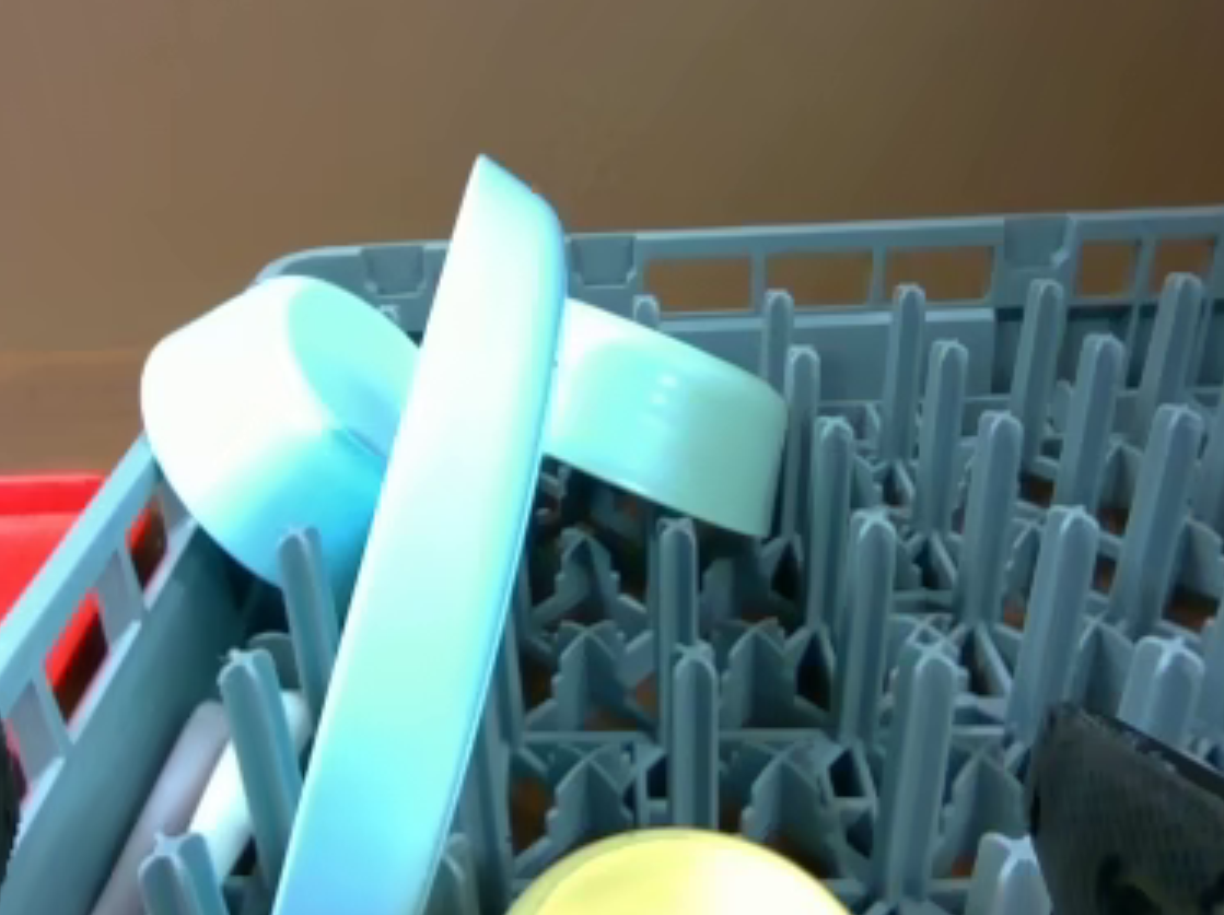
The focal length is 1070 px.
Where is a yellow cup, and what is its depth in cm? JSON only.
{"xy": [680, 903], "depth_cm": 16.0}
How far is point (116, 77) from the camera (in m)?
0.581
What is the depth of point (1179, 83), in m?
0.556
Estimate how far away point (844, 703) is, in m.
0.318
